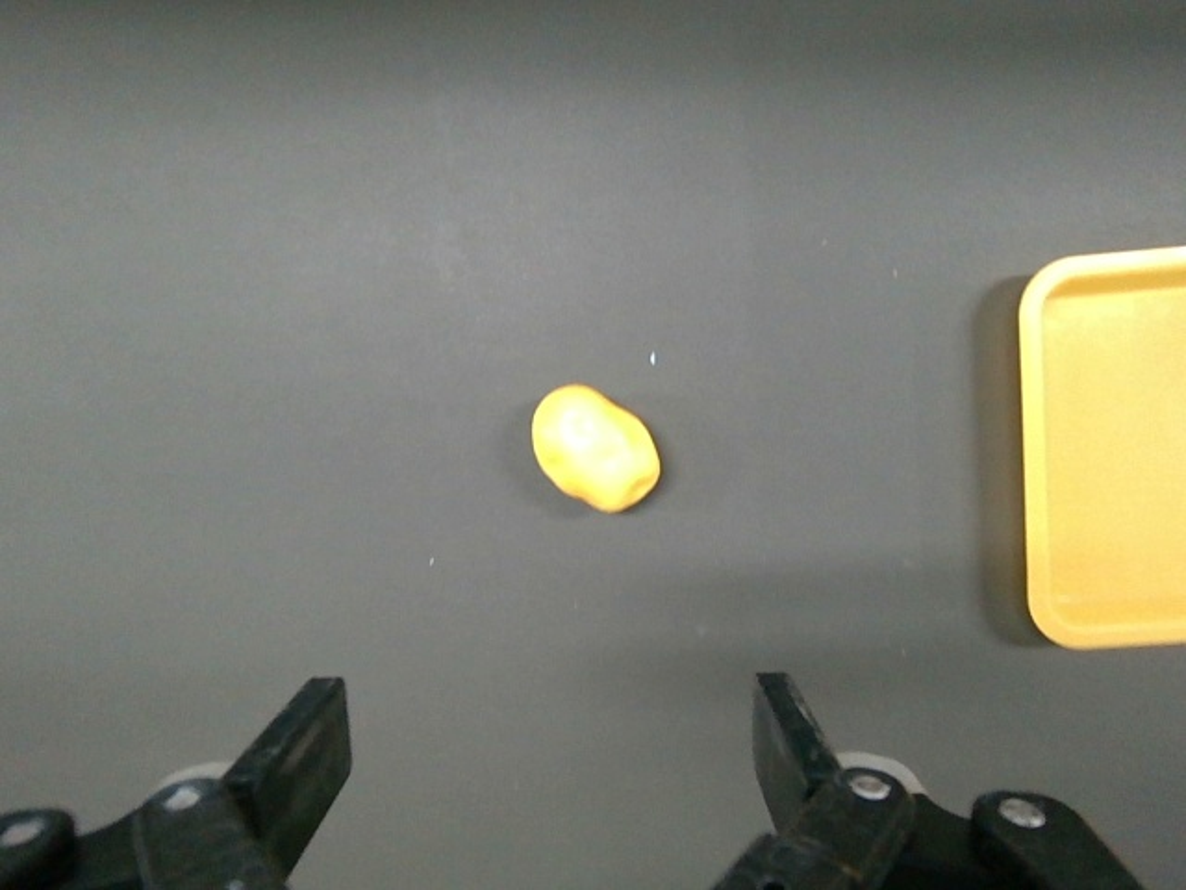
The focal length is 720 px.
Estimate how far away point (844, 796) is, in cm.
10.4
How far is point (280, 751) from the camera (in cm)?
12.0
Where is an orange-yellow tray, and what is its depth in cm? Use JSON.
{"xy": [1101, 316], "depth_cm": 49.1}
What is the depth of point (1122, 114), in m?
0.482
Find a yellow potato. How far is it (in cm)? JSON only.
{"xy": [595, 449], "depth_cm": 46.1}
